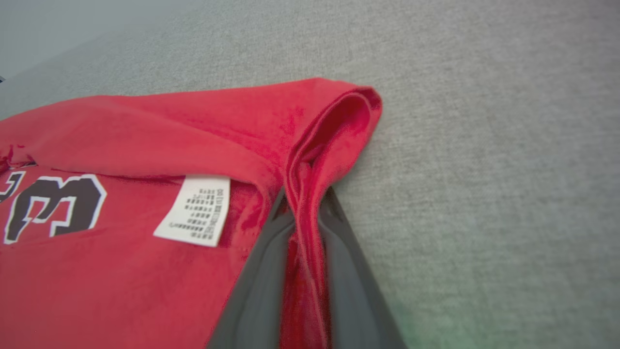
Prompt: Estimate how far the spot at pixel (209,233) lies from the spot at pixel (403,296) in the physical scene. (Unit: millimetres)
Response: 77 mm

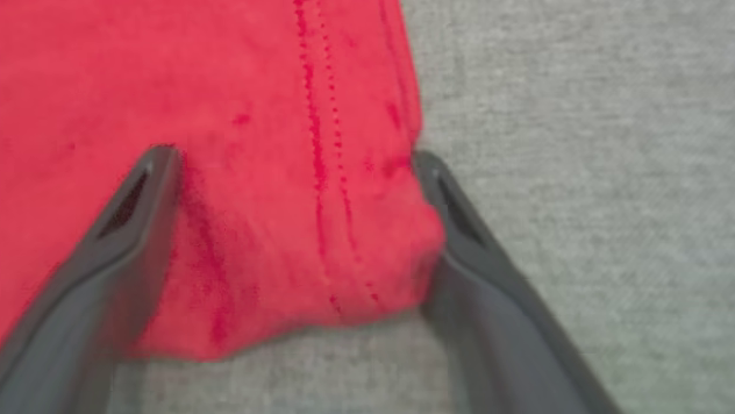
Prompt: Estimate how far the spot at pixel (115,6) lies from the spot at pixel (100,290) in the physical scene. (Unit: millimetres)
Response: 68 mm

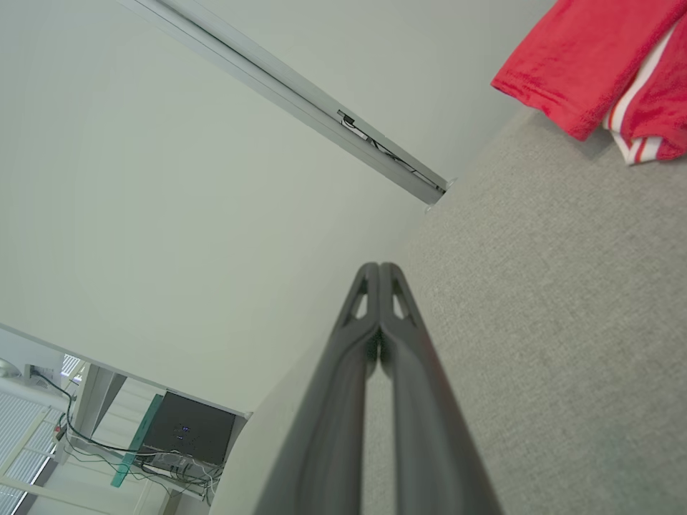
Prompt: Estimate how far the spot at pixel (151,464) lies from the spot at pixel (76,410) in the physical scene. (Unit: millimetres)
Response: 817 mm

